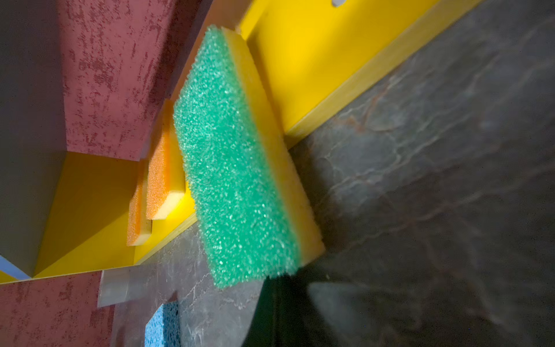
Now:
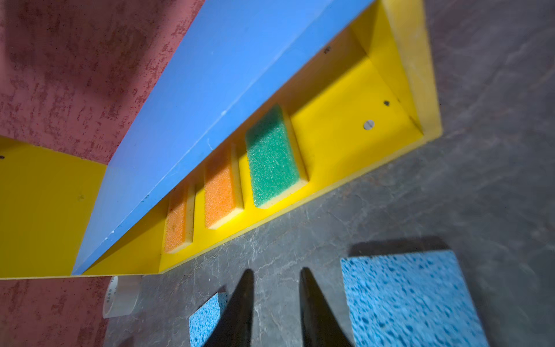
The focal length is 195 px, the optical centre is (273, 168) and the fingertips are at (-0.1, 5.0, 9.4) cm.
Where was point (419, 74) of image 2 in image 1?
out of view
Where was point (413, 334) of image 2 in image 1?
out of view
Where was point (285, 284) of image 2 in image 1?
[226, 308]
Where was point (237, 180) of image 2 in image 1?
[177, 152]
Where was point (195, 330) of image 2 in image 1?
[148, 344]
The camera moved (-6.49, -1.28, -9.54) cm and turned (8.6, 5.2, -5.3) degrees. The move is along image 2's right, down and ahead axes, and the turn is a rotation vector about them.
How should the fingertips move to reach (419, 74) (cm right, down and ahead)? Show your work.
In image 1: out of view, so can't triangulate
Depth by eye ≈ 10.3 cm
Right of the camera ≈ 7.7 cm
Down from the camera ≈ -4.7 cm
From the fingertips = (right, down, depth) - fingertips = (7.7, -4.7, 10.3) - (-0.1, 5.0, 9.4) = (7.8, -9.7, 0.9) cm
Between the fingers? no
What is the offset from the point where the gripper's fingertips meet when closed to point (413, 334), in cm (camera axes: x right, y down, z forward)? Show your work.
In image 1: out of view, so can't triangulate
Depth by eye ≈ 12.6 cm
Right of the camera ≈ 9.0 cm
Down from the camera ≈ 10.1 cm
From the fingertips = (right, down, depth) - fingertips = (9.0, 10.1, 12.6) - (-0.1, 5.0, 9.4) = (9.1, 5.1, 3.2) cm
Between the fingers? no
